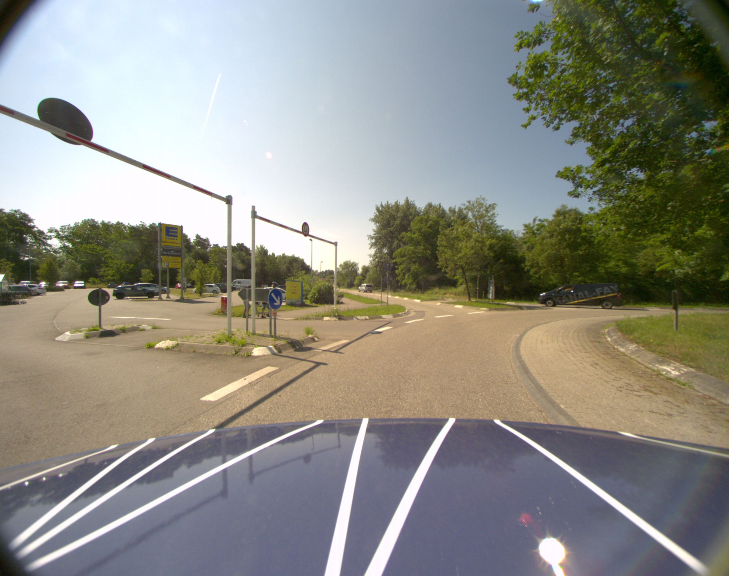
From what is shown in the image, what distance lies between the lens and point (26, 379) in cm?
483

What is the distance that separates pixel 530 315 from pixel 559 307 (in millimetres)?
7379

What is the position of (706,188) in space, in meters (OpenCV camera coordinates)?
(4.43, -1.32, 3.32)

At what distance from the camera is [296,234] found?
32.0 ft

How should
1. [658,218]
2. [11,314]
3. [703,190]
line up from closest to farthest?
[703,190] < [658,218] < [11,314]

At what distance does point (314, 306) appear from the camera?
22372 millimetres

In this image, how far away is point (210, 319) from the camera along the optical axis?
14070 millimetres

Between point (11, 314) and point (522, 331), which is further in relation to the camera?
point (11, 314)

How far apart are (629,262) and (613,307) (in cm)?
924

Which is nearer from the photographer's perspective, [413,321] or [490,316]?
[413,321]

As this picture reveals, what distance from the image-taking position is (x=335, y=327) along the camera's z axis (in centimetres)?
1088

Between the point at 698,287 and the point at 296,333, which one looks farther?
the point at 698,287

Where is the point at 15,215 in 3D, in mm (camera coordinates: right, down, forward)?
(-91107, -19446, 66516)

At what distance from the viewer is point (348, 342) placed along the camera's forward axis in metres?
7.91

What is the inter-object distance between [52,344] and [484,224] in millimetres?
36905

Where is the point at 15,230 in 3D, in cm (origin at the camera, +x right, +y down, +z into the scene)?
(-8898, -1529, 6500)

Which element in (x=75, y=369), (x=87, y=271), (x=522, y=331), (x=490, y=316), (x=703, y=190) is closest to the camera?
(x=703, y=190)

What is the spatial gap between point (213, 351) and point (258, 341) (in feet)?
3.78

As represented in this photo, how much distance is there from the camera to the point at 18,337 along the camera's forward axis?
9.09m

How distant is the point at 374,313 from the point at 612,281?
27.3 metres

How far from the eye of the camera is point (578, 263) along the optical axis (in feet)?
72.9

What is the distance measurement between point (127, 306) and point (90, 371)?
68.1 feet

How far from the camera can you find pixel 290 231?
31.2 ft
